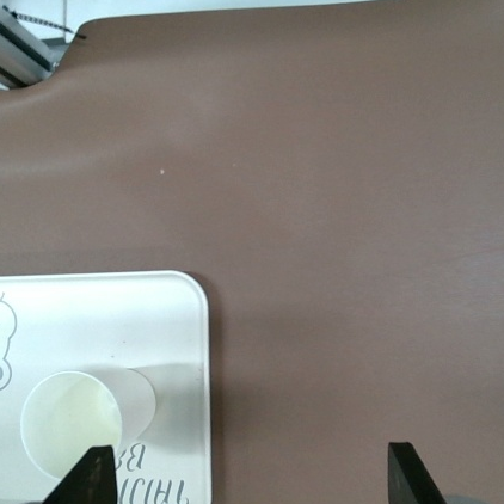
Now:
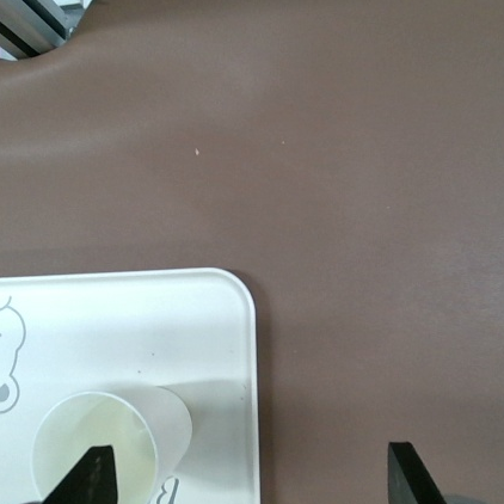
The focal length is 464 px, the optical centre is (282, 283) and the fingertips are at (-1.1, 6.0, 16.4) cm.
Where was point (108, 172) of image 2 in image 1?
[86, 187]
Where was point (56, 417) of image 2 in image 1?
[41, 393]
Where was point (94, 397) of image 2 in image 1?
[73, 376]
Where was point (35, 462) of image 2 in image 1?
[25, 432]
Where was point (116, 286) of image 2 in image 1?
[93, 284]
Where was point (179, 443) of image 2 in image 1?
[145, 416]
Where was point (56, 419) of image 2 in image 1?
[41, 395]
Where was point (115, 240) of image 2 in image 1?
[92, 246]
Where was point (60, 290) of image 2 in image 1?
[46, 288]
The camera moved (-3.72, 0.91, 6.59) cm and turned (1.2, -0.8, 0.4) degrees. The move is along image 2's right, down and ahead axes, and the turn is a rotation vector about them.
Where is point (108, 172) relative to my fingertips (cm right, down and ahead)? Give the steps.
Same point in image 1: (86, 187)
Lens distortion: small
Corrected for the turn = (86, 187) rotated by (-1.2, 0.8, -0.4) degrees = (94, 199)
Parallax in y = 199 − 172 = 27 px
Pixels from centre = 199 − 283 = -84 px
Depth = (focal length × move down − pixels from centre × move ahead) ÷ parallax = (464 × 0.91 − (-84) × 6.59) ÷ 27 = (422.24 − (-553.56)) ÷ 27 = 975.8 ÷ 27 = 36.1 cm
Right of the camera ≈ -13.7 cm
Down from the camera ≈ -8.7 cm
Offset = (right, down, depth) − fingertips = (-13.7, -8.7, 36.1) − (-1.1, 6.0, 16.4) = (-12.6, -14.7, 19.7) cm
Between the fingers? no
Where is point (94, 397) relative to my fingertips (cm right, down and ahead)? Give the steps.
Same point in image 1: (73, 376)
Lens distortion: small, but there's too little parallax to triangulate reliably
Depth by eye ≈ 27.9 cm
Right of the camera = (x − centre x) × depth ÷ focal length = (94 − 282) × 27.9 ÷ 464 = -11.3 cm
Down from the camera = (y − centre y) × depth ÷ focal length = (397 − 283) × 27.9 ÷ 464 = 6.9 cm
Offset = (right, down, depth) − fingertips = (-11.3, 6.9, 27.9) − (-1.1, 6.0, 16.4) = (-10.2, 0.9, 11.5) cm
Between the fingers? no
